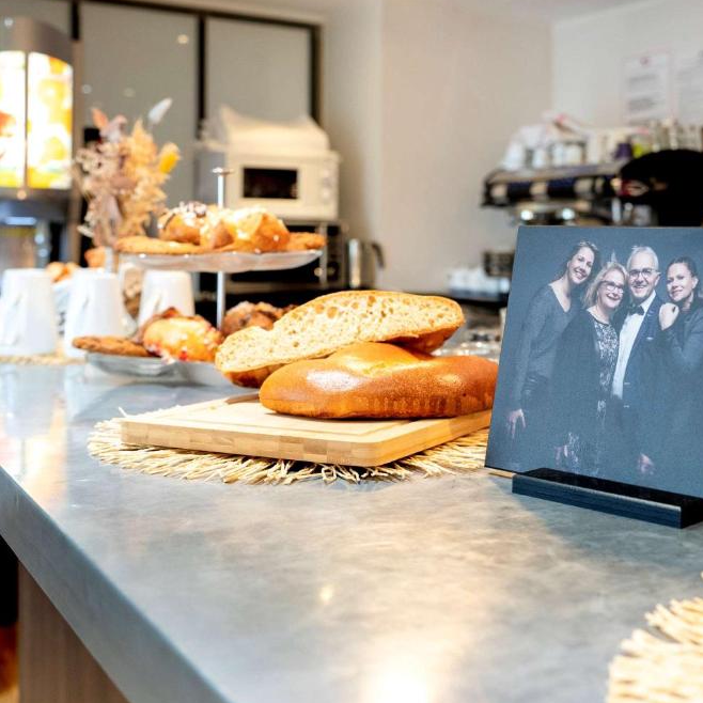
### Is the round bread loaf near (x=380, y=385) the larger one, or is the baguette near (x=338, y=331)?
the baguette

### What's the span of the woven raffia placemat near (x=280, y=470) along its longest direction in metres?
0.34 meters

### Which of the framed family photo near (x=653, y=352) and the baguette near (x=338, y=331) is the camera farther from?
the baguette

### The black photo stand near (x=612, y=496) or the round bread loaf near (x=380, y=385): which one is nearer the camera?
the black photo stand

